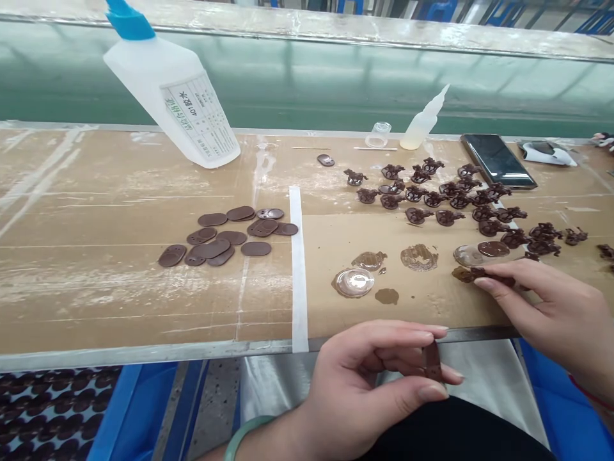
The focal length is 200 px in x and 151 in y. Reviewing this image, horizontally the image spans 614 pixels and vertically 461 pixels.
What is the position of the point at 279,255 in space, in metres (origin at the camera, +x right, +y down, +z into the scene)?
(-0.032, 0.039, 0.245)

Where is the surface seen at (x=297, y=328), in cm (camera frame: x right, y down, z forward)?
(-0.9, 12.9, 20.4)

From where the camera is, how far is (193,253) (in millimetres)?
247

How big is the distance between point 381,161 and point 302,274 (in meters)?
0.277

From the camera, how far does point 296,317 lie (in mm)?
208

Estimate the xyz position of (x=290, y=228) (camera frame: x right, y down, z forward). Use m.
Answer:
(-0.020, -0.004, 0.264)

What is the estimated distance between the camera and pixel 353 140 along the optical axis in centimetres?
36.0

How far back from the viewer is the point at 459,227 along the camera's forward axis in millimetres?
258

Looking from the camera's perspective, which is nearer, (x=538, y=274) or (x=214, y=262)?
(x=538, y=274)

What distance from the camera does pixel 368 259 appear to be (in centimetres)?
23.6

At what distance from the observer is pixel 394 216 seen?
27.0cm

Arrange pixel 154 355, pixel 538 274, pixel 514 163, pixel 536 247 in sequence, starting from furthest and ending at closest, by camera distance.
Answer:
pixel 514 163
pixel 536 247
pixel 154 355
pixel 538 274

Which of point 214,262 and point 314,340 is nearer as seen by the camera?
point 314,340

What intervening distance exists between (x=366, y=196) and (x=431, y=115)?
0.198 m

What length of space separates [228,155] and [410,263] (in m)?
0.318

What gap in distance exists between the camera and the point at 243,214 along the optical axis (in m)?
0.273

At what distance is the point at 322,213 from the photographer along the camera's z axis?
0.905 feet

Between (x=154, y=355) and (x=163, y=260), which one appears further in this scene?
(x=163, y=260)

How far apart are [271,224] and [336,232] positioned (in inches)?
3.31

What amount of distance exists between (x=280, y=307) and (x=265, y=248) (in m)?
0.088

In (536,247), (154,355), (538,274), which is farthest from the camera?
(536,247)

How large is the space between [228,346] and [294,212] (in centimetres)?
20.1

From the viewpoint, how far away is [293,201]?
28.8cm
